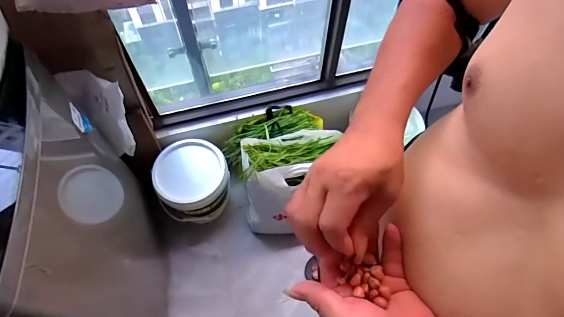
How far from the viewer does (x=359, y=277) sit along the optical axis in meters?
0.326

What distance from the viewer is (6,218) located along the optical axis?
1.282 metres

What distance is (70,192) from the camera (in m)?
1.052

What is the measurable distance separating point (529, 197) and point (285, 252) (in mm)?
1140

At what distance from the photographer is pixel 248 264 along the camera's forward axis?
1.286m

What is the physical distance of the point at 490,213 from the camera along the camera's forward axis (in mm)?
263

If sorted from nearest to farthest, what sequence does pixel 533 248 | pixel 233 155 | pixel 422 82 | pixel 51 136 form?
pixel 533 248, pixel 422 82, pixel 51 136, pixel 233 155

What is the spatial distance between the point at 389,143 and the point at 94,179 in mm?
1055

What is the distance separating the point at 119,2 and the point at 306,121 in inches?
27.57

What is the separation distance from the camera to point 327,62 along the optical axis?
1.297 meters

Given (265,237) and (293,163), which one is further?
(265,237)

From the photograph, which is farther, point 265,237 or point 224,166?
point 265,237

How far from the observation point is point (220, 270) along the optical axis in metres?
1.274

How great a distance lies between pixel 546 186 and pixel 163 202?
1144mm

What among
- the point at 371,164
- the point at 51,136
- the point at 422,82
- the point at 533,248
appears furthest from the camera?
the point at 51,136

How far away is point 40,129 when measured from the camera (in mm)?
1076

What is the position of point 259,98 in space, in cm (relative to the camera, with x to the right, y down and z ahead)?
(-8.5, -22.8, 132.9)

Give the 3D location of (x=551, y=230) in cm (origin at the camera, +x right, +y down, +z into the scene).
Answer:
(17.2, 4.6, 22.4)

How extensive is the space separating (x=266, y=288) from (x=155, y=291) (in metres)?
0.380

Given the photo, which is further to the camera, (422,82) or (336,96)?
(336,96)

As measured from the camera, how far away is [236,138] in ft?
4.088

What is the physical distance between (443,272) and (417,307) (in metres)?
0.040

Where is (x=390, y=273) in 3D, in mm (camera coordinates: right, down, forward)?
(104, 110, 336)
